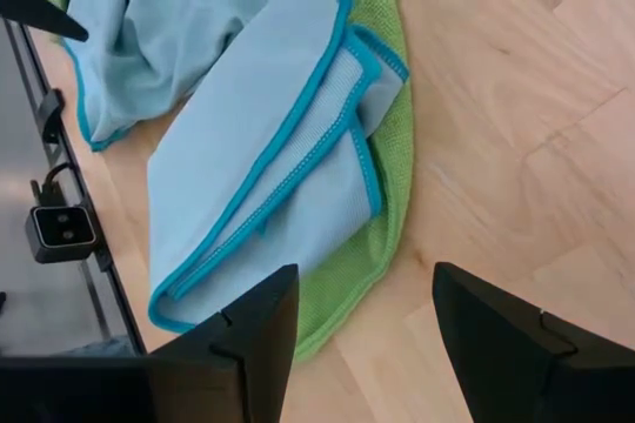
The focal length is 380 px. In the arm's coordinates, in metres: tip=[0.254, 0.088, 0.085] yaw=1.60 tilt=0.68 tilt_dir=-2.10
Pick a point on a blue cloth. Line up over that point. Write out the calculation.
Blue cloth: pixel (155, 45)
Going straight down, the gripper lands at: (459, 249)
Gap right in the picture: about -0.223 m
Gap up in the picture: about 0.146 m
Picture right, in the arm's axes = (cos(yaw), sin(yaw)) = (cos(1.60), sin(1.60)) = (-0.029, 1.000)
Picture up, in the arm's axes = (-sin(yaw), cos(yaw)) = (-1.000, -0.029)
Move = gap right * picture right + gap up * picture up = -0.223 * (-0.029, 1.000) + 0.146 * (-1.000, -0.029) = (-0.140, -0.227) m
New position = tip + move = (0.254, 0.088) + (-0.140, -0.227) = (0.114, -0.139) m
Distance to move = sqrt((-0.140)^2 + (-0.227)^2) = 0.267 m
Lined up before moving (within 0.02 m)? 0.267 >= 0.02, so no
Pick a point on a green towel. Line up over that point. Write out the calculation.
Green towel: pixel (335, 286)
Going straight down, the gripper lands at: (459, 249)
Gap right in the picture: about -0.065 m
Gap up in the picture: about -0.024 m
Picture right, in the arm's axes = (cos(yaw), sin(yaw)) = (cos(1.60), sin(1.60)) = (-0.029, 1.000)
Picture up, in the arm's axes = (-sin(yaw), cos(yaw)) = (-1.000, -0.029)
Move = gap right * picture right + gap up * picture up = -0.065 * (-0.029, 1.000) + (-0.024) * (-1.000, -0.029) = (0.026, -0.064) m
New position = tip + move = (0.254, 0.088) + (0.026, -0.064) = (0.280, 0.024) m
Distance to move = sqrt(0.026^2 + (-0.064)^2) = 0.069 m
Lined up before moving (within 0.02 m)? 0.069 >= 0.02, so no
